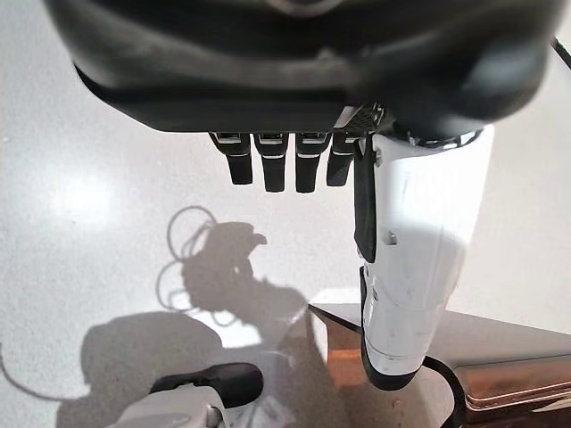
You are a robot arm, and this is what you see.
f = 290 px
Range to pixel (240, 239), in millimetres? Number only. 597
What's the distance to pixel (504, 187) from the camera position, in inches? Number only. 31.9
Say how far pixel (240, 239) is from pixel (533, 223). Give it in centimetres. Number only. 80.9
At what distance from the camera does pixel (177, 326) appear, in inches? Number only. 20.3
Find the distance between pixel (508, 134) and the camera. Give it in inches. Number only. 34.4
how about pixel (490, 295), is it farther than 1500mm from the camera no
